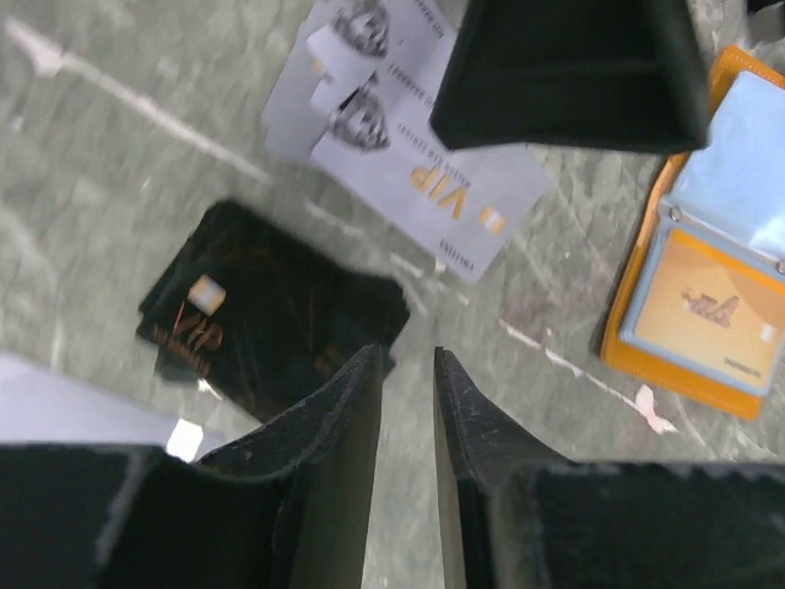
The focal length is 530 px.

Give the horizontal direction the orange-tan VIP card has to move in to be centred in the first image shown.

left

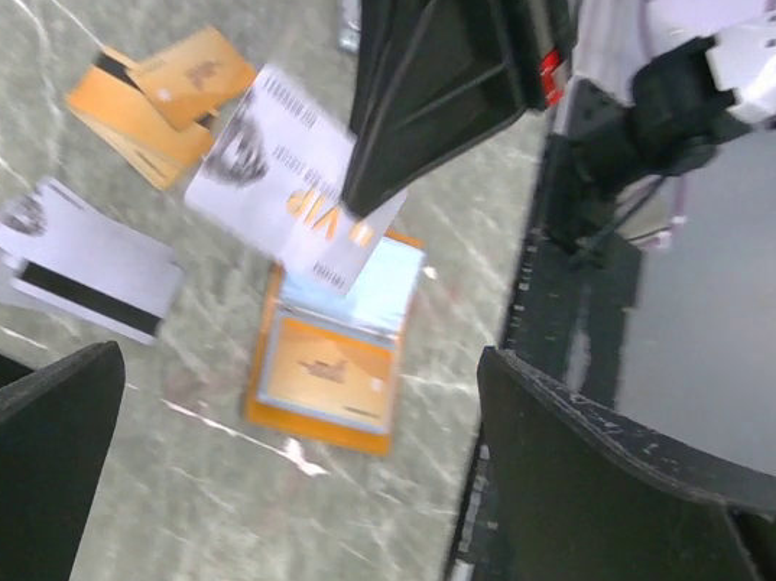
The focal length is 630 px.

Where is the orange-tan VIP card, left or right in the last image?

left

